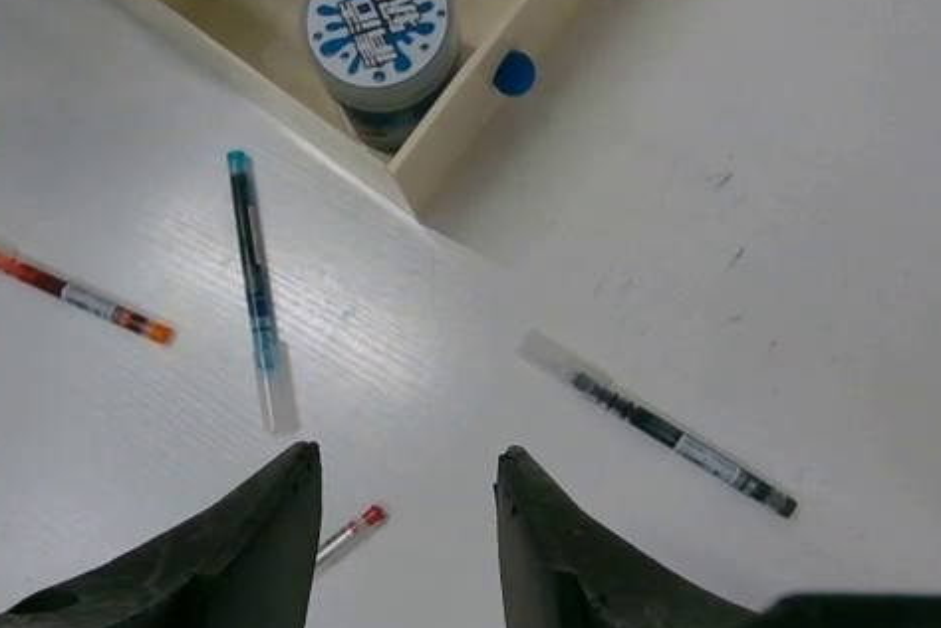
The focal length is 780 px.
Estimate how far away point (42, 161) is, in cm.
40.6
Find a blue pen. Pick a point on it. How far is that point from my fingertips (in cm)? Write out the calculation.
Where the fingertips would meet: at (405, 462), depth ≈ 14.9 cm
Blue pen: at (241, 163), depth ≈ 38.8 cm
Ahead = object depth - fingertip depth = 38.8 - 14.9 = 23.9 cm
Right of the fingertips ≈ -9.2 cm
Down from the fingertips ≈ -11.8 cm
Straight-line distance = √(ahead² + right² + down²) = √(23.9² + (-9.2)² + (-11.8)²) = 28.2 cm
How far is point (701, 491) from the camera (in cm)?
35.1
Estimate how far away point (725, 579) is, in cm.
34.6
